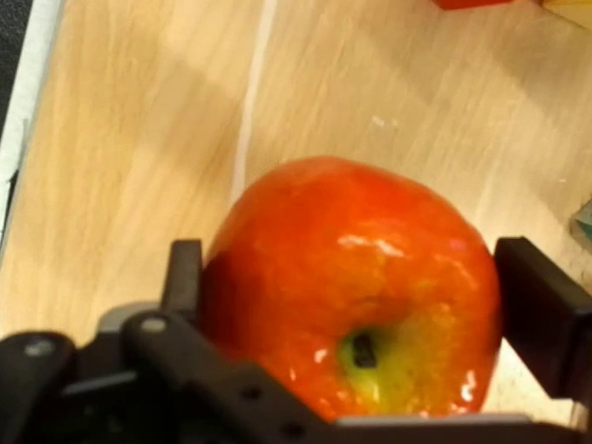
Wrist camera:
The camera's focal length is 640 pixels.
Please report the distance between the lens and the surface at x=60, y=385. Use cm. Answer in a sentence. The surface at x=60, y=385 sits about 10.1 cm away.
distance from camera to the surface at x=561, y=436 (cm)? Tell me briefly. Maybe 9.2 cm.
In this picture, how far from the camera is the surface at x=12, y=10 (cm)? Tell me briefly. 86.7 cm or so.
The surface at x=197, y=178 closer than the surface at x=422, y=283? no
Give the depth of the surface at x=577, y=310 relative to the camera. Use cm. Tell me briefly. 12.9 cm, roughly.
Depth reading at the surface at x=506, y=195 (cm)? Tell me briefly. Depth: 24.8 cm.
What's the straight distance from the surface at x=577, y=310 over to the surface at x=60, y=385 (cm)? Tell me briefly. Estimated: 9.8 cm.
